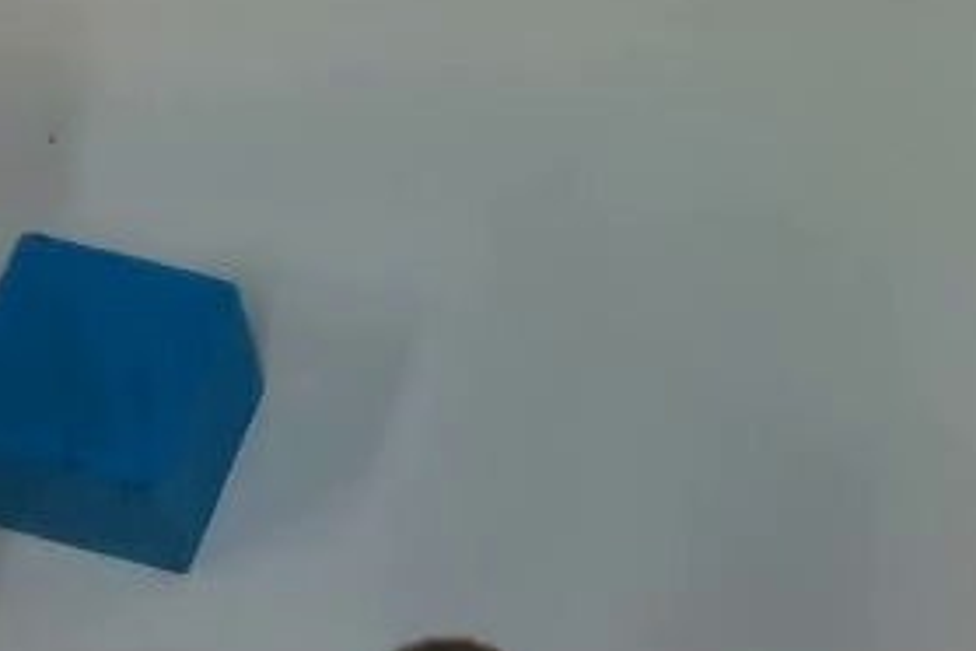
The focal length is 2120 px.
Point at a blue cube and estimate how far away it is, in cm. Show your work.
Position in the image: (96, 397)
Opposite edges: (51, 540), (144, 261)
Span in the image = sqrt((144 - 51)**2 + (540 - 261)**2) = 294 px
True span ~ 6.6 cm
Distance from the camera = focal length * true span / span in the image = 2120 * 6.6 / 294 = 47.6 cm
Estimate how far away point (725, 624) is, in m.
0.461
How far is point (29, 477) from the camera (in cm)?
43.6
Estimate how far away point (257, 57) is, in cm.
53.8
